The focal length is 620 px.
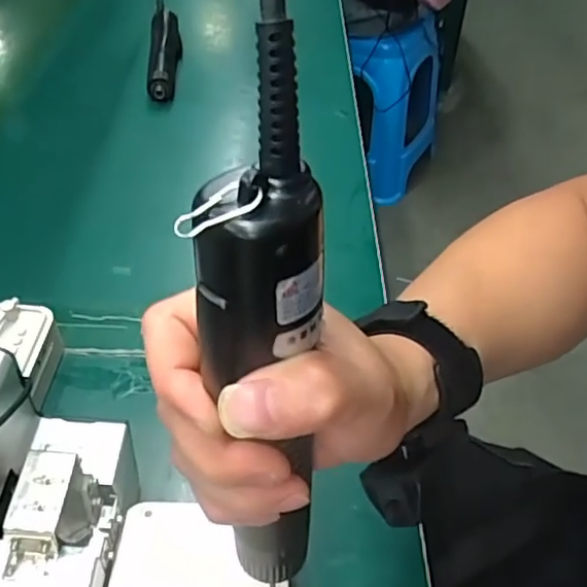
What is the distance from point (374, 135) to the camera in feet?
5.333

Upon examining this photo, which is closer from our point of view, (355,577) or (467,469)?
(355,577)

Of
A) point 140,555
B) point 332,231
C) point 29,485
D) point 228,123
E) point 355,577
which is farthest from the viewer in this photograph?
point 228,123

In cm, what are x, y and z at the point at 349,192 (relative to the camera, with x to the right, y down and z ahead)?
(6.0, -11.1, 67.2)

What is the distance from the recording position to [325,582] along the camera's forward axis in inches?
15.51

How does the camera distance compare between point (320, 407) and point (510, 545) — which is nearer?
point (320, 407)

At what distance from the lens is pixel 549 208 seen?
39.1cm

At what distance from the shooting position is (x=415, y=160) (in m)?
1.764

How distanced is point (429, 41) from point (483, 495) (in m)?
1.350

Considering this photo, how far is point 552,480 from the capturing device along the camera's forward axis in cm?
55.1

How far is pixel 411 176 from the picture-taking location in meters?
1.781

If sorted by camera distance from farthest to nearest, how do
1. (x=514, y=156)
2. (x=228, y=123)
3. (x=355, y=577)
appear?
(x=514, y=156)
(x=228, y=123)
(x=355, y=577)

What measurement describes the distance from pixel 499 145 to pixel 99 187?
1.690 metres

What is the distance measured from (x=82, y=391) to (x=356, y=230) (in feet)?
1.016

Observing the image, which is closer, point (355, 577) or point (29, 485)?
point (29, 485)

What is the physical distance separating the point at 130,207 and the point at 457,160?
1.505m

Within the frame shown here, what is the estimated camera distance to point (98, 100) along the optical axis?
0.754m

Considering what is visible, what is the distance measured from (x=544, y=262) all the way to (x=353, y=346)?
0.581ft

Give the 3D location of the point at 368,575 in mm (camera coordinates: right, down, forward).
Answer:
(45, 173, 400)

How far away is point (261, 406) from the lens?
7.31 inches

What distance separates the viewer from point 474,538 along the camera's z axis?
1.758ft

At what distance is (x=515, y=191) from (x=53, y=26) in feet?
5.342

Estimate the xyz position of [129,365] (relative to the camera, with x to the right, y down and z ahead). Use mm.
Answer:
(-132, 57, 496)
